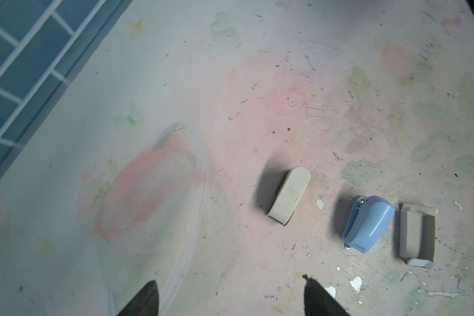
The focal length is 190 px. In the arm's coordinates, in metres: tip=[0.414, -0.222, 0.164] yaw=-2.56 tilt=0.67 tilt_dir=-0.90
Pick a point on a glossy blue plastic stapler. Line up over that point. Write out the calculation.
Glossy blue plastic stapler: pixel (371, 216)
Where the gripper would land: (237, 245)
Error right in the image ≈ 0.146 m
Error up in the image ≈ 0.033 m
Image right, in the arm's axes = (cos(yaw), sin(yaw)) = (cos(-2.56), sin(-2.56)) = (-0.836, -0.549)
Image up, in the arm's axes = (-sin(yaw), cos(yaw)) = (0.549, -0.836)
Move = error right * image right + error up * image up = 0.146 * (-0.836, -0.549) + 0.033 * (0.549, -0.836) = (-0.104, -0.108) m
Goal = tip + move = (0.414, -0.222) + (-0.104, -0.108) = (0.310, -0.330) m
Length of the move = sqrt((-0.104)^2 + (-0.108)^2) = 0.150 m
Lined up to begin with (within 0.02 m)? 0.150 >= 0.02, so no
